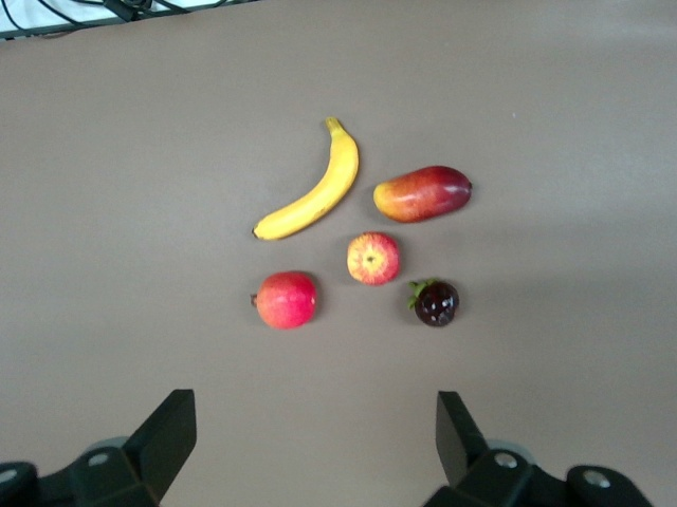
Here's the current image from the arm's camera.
**Question:** From where this photo was taken, how far away is pixel x=130, y=92? Give it in cm.
**Answer:** Approximately 58.4 cm.

**Question:** From where this photo was taken, how far away is pixel x=498, y=116? Give it in cm.
**Answer:** Approximately 53.6 cm.

**Question:** From where this photo was taken, how far away is pixel x=358, y=446? Give it in cm.
**Answer:** Approximately 60.3 cm.

